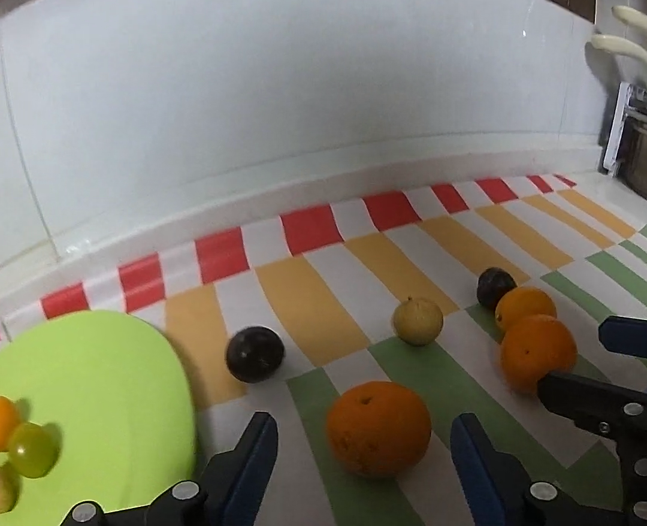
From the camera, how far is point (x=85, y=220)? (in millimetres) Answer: 239 millimetres
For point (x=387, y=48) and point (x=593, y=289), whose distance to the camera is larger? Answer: Point (x=387, y=48)
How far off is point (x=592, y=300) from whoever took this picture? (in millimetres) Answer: 212 millimetres
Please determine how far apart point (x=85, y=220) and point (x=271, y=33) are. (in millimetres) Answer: 191 millimetres
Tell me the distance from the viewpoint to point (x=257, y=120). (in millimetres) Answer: 266 millimetres
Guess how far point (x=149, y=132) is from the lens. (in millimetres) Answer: 233 millimetres
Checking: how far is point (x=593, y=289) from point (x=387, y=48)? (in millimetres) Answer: 256 millimetres
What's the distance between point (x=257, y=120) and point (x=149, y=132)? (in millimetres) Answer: 82 millimetres
